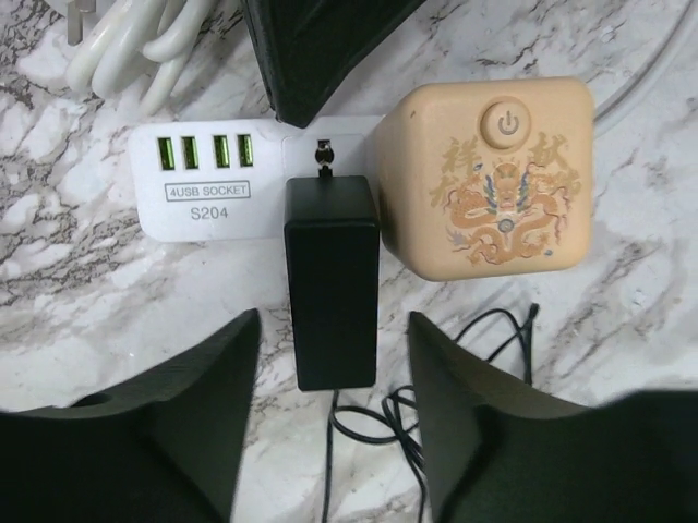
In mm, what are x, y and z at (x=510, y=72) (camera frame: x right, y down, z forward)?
(74, -91, 199)

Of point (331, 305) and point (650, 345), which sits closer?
point (331, 305)

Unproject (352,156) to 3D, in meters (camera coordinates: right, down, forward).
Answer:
(0.000, -0.045, 0.175)

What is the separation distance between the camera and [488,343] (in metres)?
0.238

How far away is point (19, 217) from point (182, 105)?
3.77 inches

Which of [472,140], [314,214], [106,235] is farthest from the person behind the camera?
[106,235]

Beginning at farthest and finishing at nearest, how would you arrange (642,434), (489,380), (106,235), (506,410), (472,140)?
(106,235) > (472,140) > (489,380) > (506,410) > (642,434)

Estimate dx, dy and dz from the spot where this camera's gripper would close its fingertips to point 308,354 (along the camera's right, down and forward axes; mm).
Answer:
(-9, 12, 3)

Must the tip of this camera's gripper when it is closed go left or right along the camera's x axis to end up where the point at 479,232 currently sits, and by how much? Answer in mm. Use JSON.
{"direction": "right", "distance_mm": 43}

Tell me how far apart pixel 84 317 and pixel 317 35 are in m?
0.181

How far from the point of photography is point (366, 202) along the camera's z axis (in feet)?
0.480

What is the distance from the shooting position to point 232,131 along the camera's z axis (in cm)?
16.9

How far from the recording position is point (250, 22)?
0.134m

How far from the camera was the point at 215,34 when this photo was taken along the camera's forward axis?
186 millimetres

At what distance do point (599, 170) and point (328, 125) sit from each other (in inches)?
5.62

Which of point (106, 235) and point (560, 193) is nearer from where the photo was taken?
point (560, 193)

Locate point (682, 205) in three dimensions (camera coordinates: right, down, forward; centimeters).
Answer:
(17.5, -3.3, 22.5)

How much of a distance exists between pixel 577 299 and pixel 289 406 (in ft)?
0.562

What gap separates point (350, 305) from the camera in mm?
145

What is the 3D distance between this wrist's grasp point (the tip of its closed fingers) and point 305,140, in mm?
75

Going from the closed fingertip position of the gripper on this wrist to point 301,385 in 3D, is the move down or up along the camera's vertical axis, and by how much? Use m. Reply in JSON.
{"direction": "down", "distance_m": 0.025}

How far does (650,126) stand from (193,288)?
0.244 meters

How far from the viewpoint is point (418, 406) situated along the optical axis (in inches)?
4.85

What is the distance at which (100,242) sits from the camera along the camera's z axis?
0.678ft

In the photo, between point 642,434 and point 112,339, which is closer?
point 642,434

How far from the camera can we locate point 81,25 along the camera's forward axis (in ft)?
0.528

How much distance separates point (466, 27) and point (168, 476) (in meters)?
0.206
